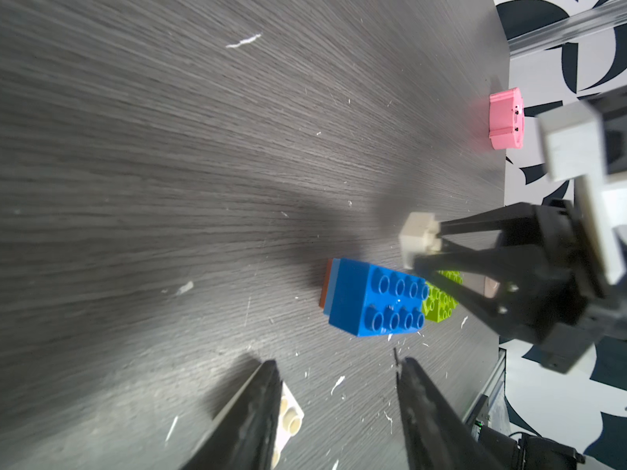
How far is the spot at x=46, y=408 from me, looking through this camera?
95 millimetres
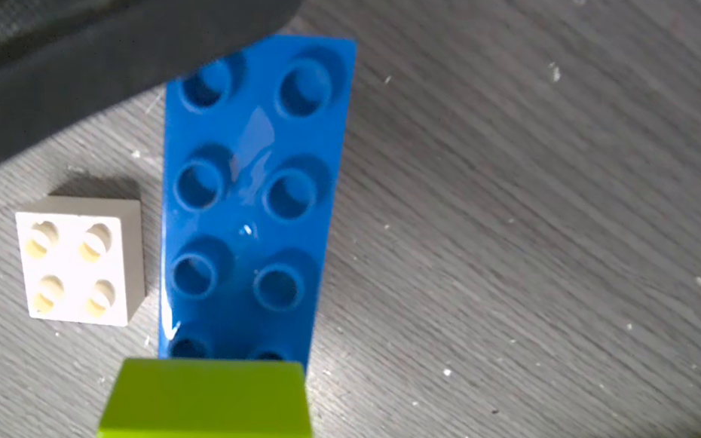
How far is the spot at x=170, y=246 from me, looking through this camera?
82 millimetres
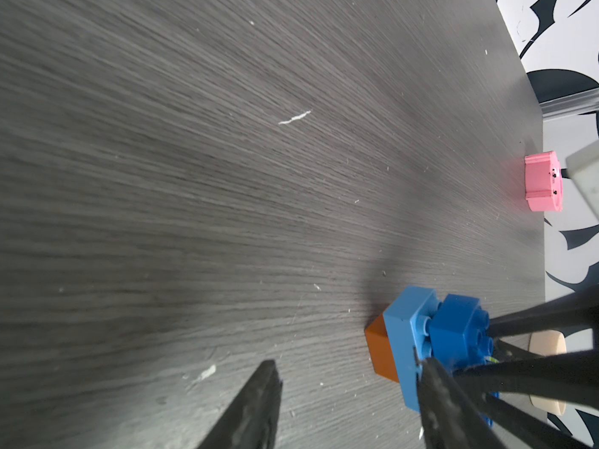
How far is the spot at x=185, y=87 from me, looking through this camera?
118 millimetres
